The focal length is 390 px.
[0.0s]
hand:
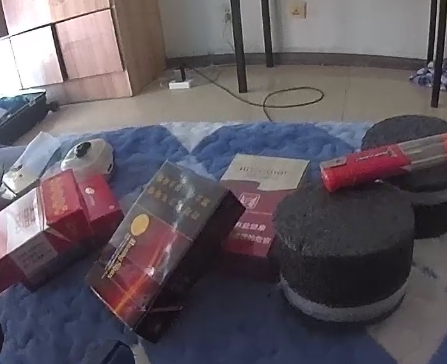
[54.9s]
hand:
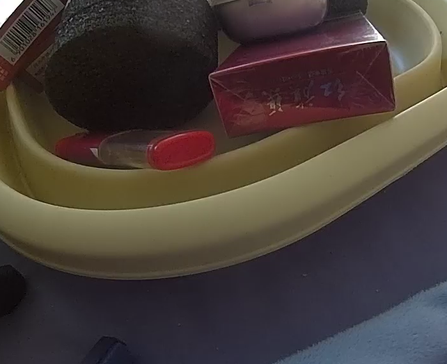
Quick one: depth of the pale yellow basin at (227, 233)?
0.1 meters

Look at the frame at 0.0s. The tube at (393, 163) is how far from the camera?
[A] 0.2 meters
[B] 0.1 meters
[A]

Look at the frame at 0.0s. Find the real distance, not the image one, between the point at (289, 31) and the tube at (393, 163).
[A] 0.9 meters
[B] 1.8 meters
[B]

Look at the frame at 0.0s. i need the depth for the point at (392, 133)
0.2 meters

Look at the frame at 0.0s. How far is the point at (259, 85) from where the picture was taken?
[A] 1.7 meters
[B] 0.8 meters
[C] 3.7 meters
[A]

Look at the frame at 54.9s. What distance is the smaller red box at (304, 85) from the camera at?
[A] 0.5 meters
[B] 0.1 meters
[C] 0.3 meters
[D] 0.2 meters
[B]

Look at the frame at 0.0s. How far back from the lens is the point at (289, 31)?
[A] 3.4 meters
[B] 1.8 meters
[B]

